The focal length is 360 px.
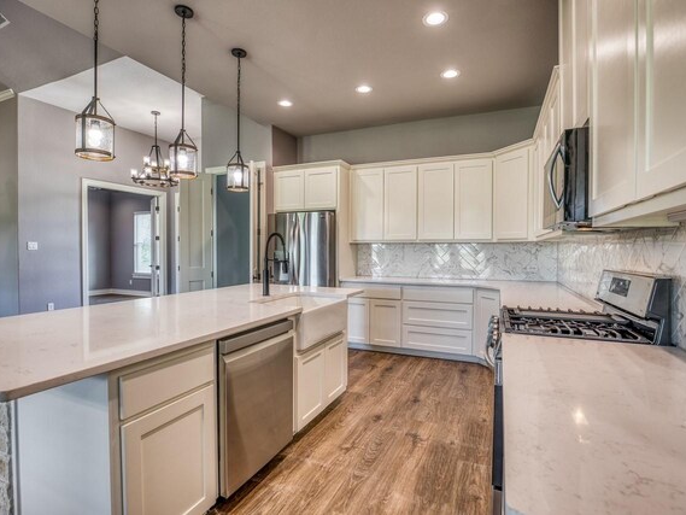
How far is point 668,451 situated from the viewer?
0.62 m

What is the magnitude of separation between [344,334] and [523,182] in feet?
7.93

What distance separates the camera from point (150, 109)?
533cm

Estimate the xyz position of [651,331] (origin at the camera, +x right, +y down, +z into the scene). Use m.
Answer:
(1.21, 0.29, 1.36)

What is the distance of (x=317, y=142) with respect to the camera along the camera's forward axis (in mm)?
5119

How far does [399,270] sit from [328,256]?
103 cm

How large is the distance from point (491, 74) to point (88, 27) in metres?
3.31

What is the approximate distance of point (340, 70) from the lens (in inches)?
129

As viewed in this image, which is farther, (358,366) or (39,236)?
(39,236)

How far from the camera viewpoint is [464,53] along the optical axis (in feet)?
9.61

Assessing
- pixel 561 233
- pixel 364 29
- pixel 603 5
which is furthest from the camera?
pixel 364 29

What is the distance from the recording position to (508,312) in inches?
77.4

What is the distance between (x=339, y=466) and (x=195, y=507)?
2.61 ft

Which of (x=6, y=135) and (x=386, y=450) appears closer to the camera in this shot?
(x=386, y=450)

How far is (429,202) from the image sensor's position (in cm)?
419

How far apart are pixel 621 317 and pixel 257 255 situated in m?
3.67

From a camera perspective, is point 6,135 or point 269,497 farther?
point 6,135

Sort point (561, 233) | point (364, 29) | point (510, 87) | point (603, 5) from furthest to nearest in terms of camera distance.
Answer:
point (510, 87), point (364, 29), point (561, 233), point (603, 5)

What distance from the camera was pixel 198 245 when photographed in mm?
4806

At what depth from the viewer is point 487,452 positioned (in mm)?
2131

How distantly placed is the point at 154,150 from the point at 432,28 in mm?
3675

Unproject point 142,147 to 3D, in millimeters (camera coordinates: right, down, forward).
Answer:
(-3708, -2038, 6728)

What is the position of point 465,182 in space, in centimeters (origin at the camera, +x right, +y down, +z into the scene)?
(140, -85, 401)
